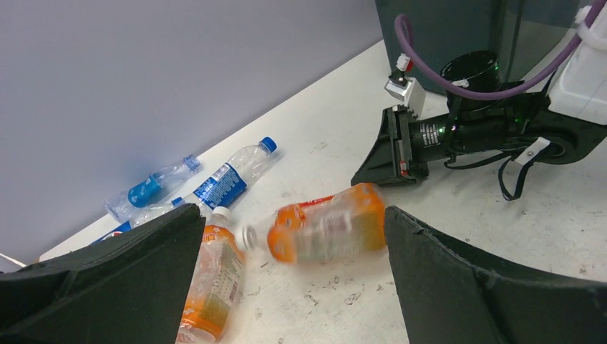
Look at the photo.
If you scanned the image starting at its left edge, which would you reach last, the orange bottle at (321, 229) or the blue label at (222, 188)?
the orange bottle
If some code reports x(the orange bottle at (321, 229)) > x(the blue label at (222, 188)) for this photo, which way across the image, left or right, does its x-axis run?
right
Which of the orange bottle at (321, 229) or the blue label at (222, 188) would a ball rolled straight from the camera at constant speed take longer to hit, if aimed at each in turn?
the blue label
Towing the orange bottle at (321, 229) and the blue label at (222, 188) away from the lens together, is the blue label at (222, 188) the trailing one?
no
